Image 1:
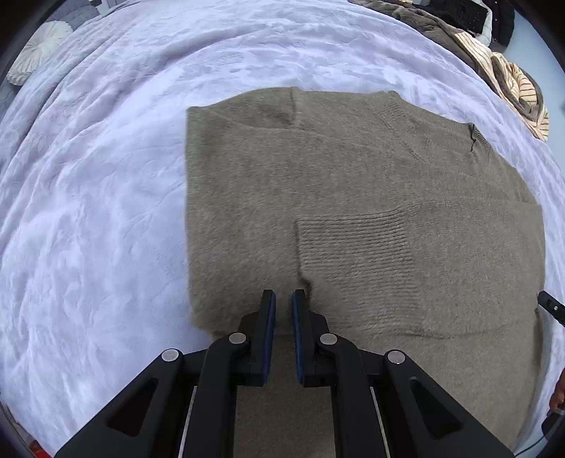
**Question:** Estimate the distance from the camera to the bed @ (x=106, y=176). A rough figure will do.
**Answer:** 146 millimetres

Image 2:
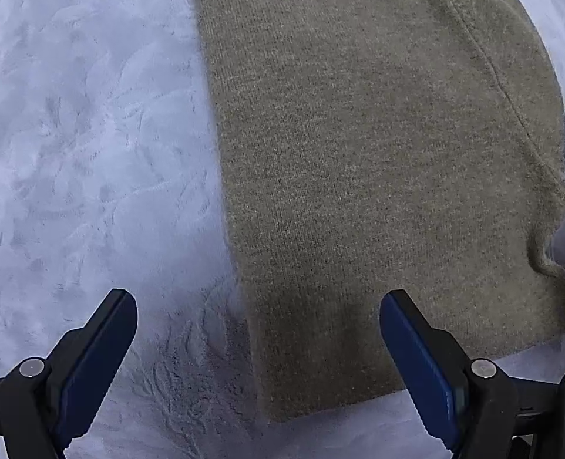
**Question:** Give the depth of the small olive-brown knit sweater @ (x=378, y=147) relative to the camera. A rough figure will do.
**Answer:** 155 millimetres

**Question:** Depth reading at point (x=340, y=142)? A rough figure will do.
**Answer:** 153 millimetres

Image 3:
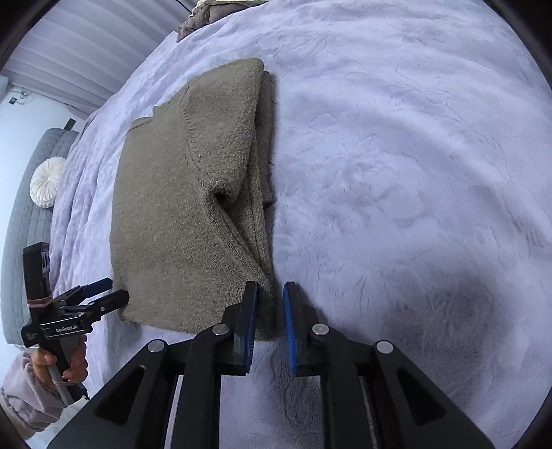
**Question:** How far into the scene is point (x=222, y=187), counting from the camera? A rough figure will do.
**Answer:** 131 millimetres

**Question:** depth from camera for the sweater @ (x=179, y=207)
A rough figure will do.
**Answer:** 160 millimetres

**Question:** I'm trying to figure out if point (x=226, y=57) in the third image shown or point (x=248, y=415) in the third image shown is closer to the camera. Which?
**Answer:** point (x=248, y=415) in the third image shown

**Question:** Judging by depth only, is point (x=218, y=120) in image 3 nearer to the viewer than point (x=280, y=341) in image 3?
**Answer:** nope

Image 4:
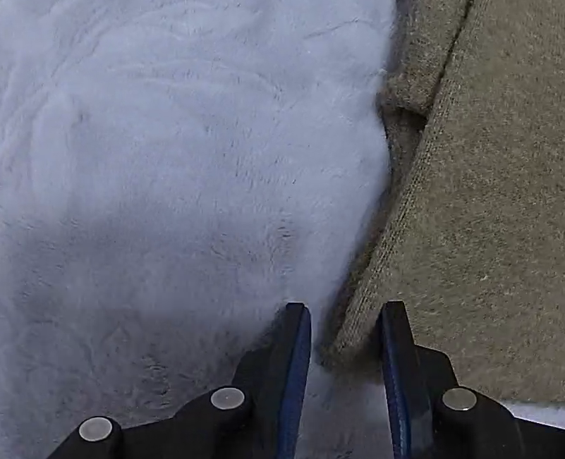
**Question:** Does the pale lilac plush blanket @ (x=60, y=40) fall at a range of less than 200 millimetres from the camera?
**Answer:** yep

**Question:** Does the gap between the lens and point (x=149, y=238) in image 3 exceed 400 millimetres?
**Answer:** nope

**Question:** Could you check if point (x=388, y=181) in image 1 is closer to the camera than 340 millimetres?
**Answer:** yep

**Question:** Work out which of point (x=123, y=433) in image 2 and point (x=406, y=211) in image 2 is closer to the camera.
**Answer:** point (x=406, y=211) in image 2

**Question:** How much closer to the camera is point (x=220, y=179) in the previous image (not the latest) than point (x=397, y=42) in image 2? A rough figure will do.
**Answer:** 30 millimetres

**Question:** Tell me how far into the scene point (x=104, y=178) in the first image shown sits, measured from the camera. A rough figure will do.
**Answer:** 145 millimetres

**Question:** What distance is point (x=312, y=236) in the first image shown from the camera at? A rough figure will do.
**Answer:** 133 millimetres

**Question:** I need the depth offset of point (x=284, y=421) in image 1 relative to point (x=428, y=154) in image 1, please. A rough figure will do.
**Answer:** -62 millimetres

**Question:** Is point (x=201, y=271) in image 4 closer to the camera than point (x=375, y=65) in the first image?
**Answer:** yep

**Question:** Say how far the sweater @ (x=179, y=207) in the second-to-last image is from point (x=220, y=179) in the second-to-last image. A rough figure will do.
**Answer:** 52 millimetres

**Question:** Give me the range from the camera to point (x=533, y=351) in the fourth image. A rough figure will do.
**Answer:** 129 millimetres

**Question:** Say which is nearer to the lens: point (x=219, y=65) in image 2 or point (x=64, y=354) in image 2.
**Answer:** point (x=64, y=354) in image 2

